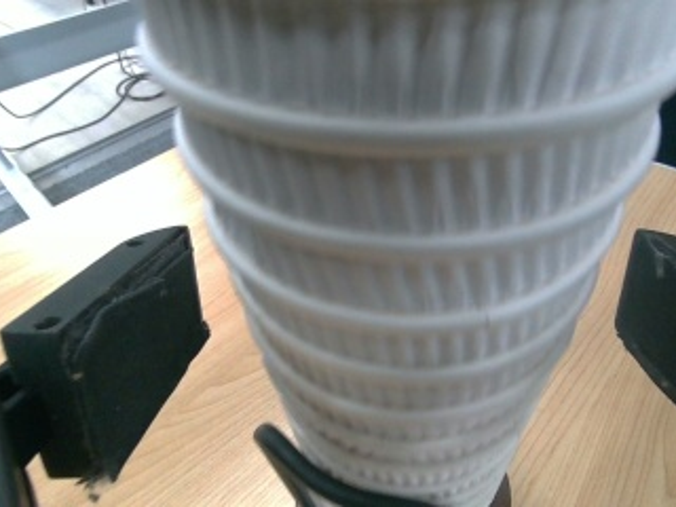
What's the camera depth reading for the surface at (339,396)?
roughly 7.6 centimeters
What's the camera depth reading for the surface at (482,292)?
roughly 6.0 centimeters
What's the camera depth reading for the surface at (334,355)?
roughly 6.7 centimeters
What's the camera depth reading for the surface at (339,463)?
roughly 9.7 centimeters
What's the camera depth reading for the surface at (453,358)?
roughly 6.8 centimeters
What's the camera depth reading for the surface at (294,358)?
roughly 7.3 centimeters
Please tell me the depth of the surface at (298,174) as seen from the camera.
roughly 4.7 centimeters
What distance separates the surface at (453,358) from the surface at (294,358)?
roughly 2.5 centimeters
